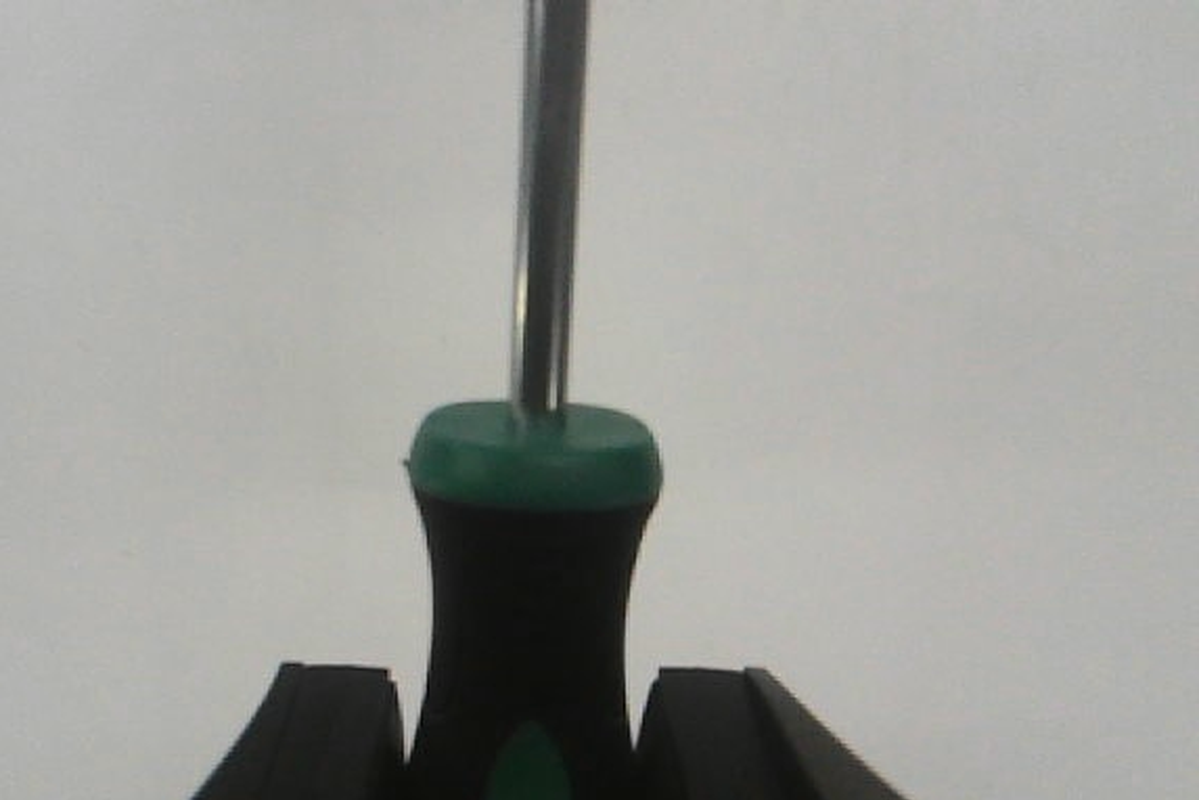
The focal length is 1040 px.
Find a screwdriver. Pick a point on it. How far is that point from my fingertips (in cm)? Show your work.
Where the fingertips would meet: pixel (531, 728), depth ≈ 12.0 cm
Screwdriver: pixel (536, 486), depth ≈ 9.3 cm
Ahead = object depth − fingertip depth = 9.3 − 12.0 = -2.7 cm
Right of the fingertips ≈ 0.0 cm
Down from the fingertips ≈ -2.8 cm
Total distance = √(ahead² + right² + down²) = √((-2.7)² + 0.0² + (-2.8)²) = 3.9 cm
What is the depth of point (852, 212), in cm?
23.0
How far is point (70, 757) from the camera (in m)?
0.251
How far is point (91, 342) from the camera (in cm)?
24.5
